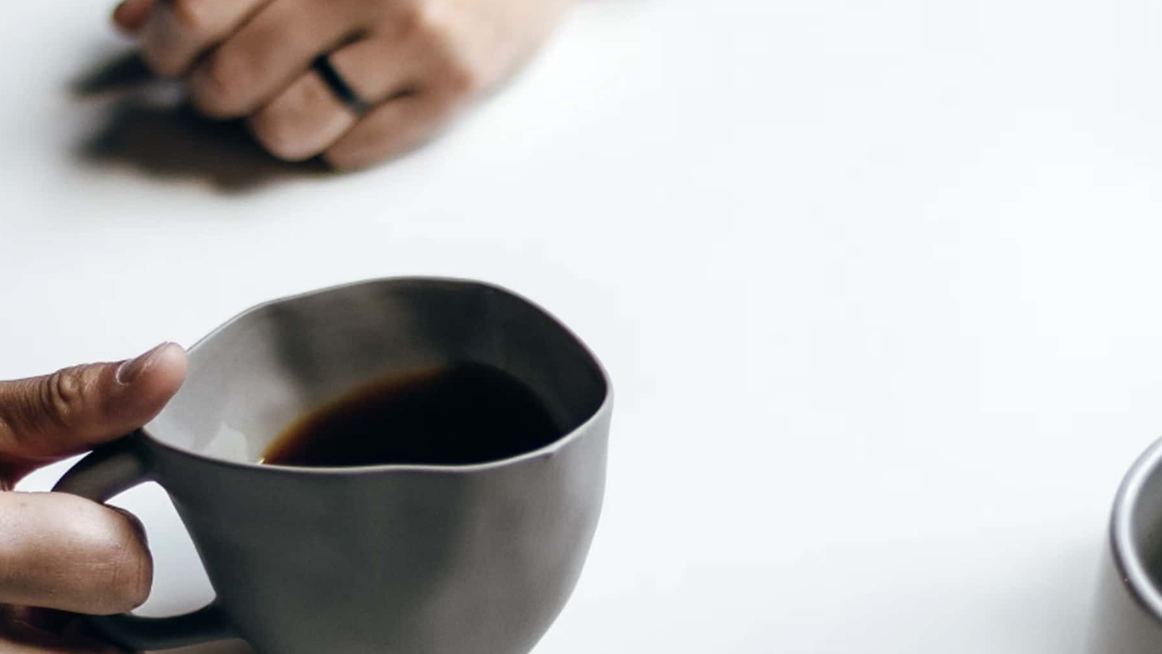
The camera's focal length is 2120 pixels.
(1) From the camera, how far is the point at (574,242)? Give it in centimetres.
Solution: 67.6 centimetres
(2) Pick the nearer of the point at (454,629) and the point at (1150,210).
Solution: The point at (454,629)
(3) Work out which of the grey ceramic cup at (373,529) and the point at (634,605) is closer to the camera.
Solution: The grey ceramic cup at (373,529)
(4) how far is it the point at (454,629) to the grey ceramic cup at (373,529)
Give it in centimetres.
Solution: 3.7 centimetres
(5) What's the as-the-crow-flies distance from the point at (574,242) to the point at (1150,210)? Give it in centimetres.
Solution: 18.1 centimetres
